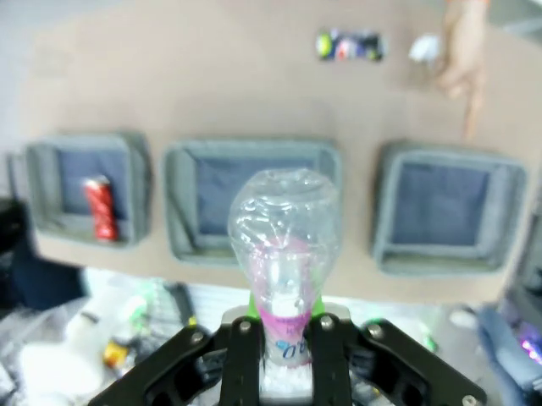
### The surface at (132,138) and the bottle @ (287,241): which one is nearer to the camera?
The bottle @ (287,241).

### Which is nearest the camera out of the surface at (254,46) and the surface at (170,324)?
The surface at (254,46).

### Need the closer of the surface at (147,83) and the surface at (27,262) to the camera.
The surface at (147,83).

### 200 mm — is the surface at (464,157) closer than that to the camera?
No.

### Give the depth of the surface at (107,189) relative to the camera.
567 mm.

